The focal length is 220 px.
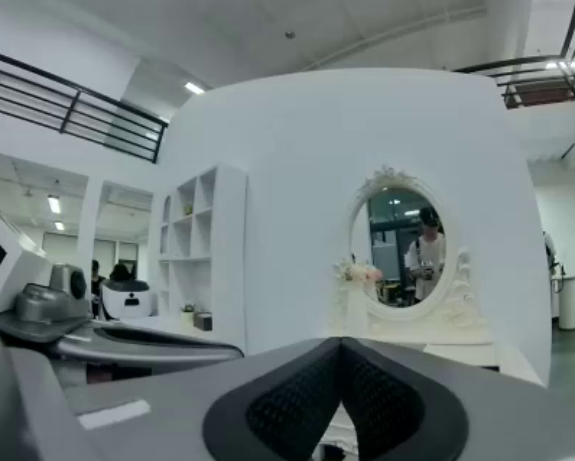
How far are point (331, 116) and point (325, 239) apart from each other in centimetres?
78.9

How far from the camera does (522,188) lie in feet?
1.894

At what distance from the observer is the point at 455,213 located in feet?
2.473

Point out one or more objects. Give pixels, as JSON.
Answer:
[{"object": "mirror", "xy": [402, 246]}]

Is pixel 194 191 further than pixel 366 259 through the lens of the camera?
Yes

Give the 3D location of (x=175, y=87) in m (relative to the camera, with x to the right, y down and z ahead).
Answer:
(-2.587, -3.039, 4.243)

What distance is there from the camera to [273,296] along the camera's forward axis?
1.343 m

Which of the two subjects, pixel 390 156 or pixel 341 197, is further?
pixel 341 197

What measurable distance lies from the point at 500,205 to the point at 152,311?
3.005 m

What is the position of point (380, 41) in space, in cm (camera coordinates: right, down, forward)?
(174.4, -408.5, 347.2)

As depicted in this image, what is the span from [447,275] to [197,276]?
1.712 m

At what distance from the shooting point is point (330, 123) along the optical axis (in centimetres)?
127.3

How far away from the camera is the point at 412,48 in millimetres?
3248

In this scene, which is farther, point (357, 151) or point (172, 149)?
point (172, 149)

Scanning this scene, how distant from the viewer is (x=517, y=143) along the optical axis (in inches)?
23.48

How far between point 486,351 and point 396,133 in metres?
1.055

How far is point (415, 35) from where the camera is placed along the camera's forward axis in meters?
3.038

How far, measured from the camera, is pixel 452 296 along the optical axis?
0.699m
